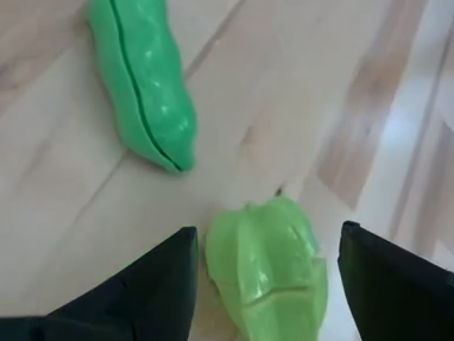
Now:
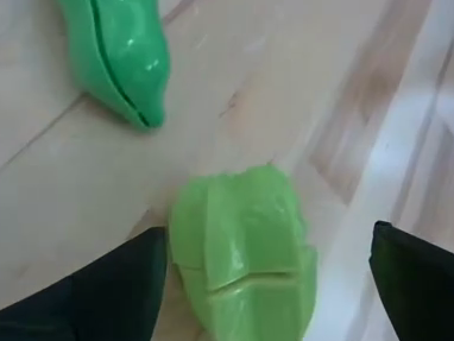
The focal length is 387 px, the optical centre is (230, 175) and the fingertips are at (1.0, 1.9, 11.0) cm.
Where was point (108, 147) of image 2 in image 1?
[152, 190]
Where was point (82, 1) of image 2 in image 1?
[125, 82]
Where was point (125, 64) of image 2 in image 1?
[161, 127]
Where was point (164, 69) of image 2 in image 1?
[192, 125]
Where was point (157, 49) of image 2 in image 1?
[185, 109]
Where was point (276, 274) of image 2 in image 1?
[293, 288]
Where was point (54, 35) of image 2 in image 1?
[102, 104]
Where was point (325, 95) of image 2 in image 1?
[327, 114]
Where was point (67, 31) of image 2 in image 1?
[112, 102]
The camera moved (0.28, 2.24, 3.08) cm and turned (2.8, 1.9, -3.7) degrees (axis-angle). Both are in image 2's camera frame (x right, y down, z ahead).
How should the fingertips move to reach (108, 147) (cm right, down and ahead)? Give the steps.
Match in image 1: (152, 190)
Lens distortion: small
Without the rotation = (152, 190) rotated by (-2.8, -1.9, 3.7) degrees = (137, 204)
Parallax in y = 204 − 147 = 57 px
Pixels from centre = 204 − 175 = 29 px
Depth = (focal length × move down − pixels from centre × move ahead) ÷ parallax = (387 × 2.24 − 29 × 3.08) ÷ 57 = (866.88 − 89.32) ÷ 57 = 777.56 ÷ 57 = 13.6 cm
Right of the camera = (x − centre x) × depth ÷ focal length = (108 − 230) × 13.6 ÷ 387 = -4.3 cm
Down from the camera = (y − centre y) × depth ÷ focal length = (147 − 175) × 13.6 ÷ 387 = -1.0 cm
Offset = (right, down, depth) − fingertips = (-4.3, -1.0, 13.6) − (1.0, 1.9, 11.0) = (-5.3, -2.9, 2.6) cm
Is that point where the fingertips would close? no
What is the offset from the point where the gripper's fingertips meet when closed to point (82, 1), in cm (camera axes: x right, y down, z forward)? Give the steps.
Match in image 1: (125, 82)
Lens distortion: small
Without the rotation = (125, 82) rotated by (-2.8, -1.9, 3.7) degrees = (118, 94)
Parallax in y = 94 − 1 = 93 px
Pixels from centre = 94 − 175 = -81 px
Depth = (focal length × move down − pixels from centre × move ahead) ÷ parallax = (387 × 2.24 − (-81) × 3.08) ÷ 93 = (866.88 − (-249.48)) ÷ 93 = 1116.36 ÷ 93 = 12.0 cm
Right of the camera = (x − centre x) × depth ÷ focal length = (82 − 230) × 12.0 ÷ 387 = -4.6 cm
Down from the camera = (y − centre y) × depth ÷ focal length = (1 − 175) × 12.0 ÷ 387 = -5.4 cm
Offset = (right, down, depth) − fingertips = (-4.6, -5.4, 12.0) − (1.0, 1.9, 11.0) = (-5.6, -7.3, 1.0) cm
Is that point where the fingertips would close? no
